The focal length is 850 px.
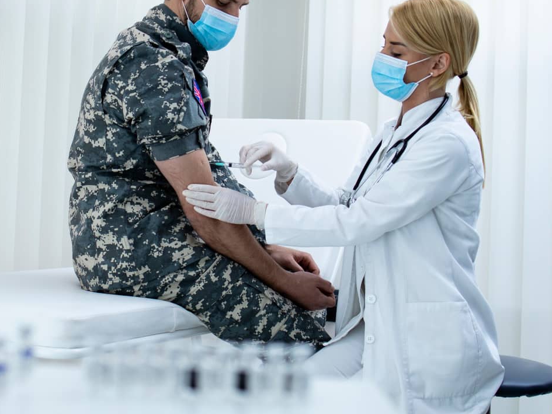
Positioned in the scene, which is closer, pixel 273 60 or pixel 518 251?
pixel 518 251

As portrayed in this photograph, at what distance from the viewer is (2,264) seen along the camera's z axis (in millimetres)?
2216

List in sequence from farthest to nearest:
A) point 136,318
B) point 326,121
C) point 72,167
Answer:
point 326,121 > point 72,167 > point 136,318

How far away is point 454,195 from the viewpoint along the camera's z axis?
5.85 ft

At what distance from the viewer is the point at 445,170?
1.70 metres

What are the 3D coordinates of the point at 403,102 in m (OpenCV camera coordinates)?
(0.29, -0.24, 1.99)

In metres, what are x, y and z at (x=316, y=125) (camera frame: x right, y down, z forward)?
(0.11, -0.24, 2.47)

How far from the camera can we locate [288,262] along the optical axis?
6.68ft

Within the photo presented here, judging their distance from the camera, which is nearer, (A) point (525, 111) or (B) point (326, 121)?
(B) point (326, 121)

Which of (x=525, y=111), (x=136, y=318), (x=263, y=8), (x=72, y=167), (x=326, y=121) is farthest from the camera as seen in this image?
(x=263, y=8)

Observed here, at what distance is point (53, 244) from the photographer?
2425 mm

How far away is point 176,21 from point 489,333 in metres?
0.95

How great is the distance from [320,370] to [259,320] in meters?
0.17

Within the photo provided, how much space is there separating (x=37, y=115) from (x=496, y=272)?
1.59m

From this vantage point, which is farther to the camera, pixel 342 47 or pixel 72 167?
pixel 342 47

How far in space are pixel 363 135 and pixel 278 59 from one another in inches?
42.5

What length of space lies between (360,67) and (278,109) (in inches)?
17.0

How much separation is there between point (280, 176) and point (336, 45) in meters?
1.19

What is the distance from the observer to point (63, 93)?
93.9 inches

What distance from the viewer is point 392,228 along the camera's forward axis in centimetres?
170

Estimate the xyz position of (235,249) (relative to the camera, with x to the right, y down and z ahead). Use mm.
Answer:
(-86, 89, 1768)

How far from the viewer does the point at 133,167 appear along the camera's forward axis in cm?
171

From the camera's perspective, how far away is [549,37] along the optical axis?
9.39 ft
